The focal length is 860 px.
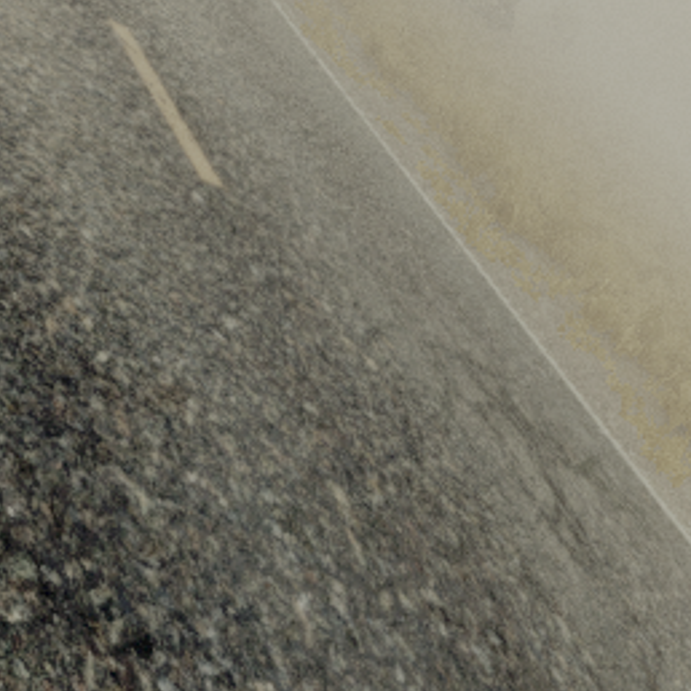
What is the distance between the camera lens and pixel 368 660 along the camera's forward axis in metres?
3.43

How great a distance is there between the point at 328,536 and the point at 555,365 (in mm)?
4981

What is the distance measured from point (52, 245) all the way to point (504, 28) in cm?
2928

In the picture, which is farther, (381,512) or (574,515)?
(574,515)

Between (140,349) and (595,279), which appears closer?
(140,349)

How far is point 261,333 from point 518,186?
26.2 ft

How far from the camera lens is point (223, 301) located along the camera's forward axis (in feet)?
17.3

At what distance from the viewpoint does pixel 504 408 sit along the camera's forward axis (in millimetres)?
6531

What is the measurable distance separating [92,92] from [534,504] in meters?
4.05

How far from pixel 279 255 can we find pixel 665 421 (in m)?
5.70

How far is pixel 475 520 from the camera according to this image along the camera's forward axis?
4.85 m

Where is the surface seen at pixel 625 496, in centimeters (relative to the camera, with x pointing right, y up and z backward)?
(228, -122, -667)

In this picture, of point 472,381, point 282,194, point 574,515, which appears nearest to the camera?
point 574,515

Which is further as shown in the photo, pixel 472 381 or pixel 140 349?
pixel 472 381

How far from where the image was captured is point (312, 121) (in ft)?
31.1

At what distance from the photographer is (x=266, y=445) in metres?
4.32

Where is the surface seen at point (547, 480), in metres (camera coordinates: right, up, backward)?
(1.44, -0.96, -5.93)

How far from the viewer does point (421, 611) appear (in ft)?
12.7

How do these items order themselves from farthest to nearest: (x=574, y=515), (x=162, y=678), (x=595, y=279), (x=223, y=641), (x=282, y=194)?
(x=595, y=279), (x=282, y=194), (x=574, y=515), (x=223, y=641), (x=162, y=678)

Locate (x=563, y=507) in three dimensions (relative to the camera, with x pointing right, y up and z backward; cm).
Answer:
(152, -111, -572)

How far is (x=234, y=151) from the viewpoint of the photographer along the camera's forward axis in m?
7.32

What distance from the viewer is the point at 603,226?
1505 cm

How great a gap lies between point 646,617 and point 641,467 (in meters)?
3.08
